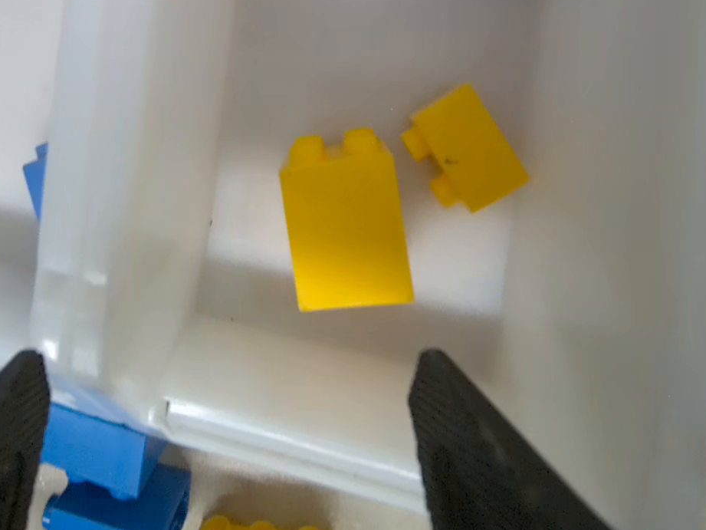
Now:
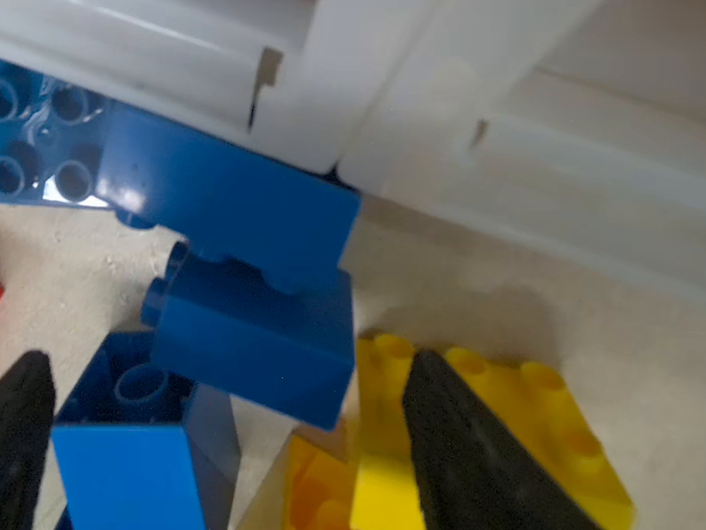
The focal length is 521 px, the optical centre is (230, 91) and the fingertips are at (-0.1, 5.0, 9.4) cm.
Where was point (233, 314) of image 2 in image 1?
[89, 518]
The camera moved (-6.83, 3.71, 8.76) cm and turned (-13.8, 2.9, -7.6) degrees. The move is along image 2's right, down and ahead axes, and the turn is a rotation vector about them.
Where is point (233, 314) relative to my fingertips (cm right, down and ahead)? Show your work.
Same point in image 1: (89, 518)
Lens distortion: small
Corrected for the turn = (89, 518) rotated by (13.8, -2.9, 7.6) degrees = (41, 325)
Shift in x = 41 - 233 = -192 px
Pixels from centre = 41 - 230 = -189 px
Depth = (focal length · move right - pixels from centre · move ahead) / shift = (521 · (-6.83) - (-189) · 8.76) / (-192) = (-3558.43 - (-1655.64)) / (-192) = -1902.79 / (-192) = 9.9 cm
Right of the camera ≈ 0.1 cm
Down from the camera ≈ 4.0 cm
Offset = (right, down, depth) - fingertips = (0.1, 4.0, 9.9) - (-0.1, 5.0, 9.4) = (0.2, -1.0, 0.5) cm
Between the fingers? maybe
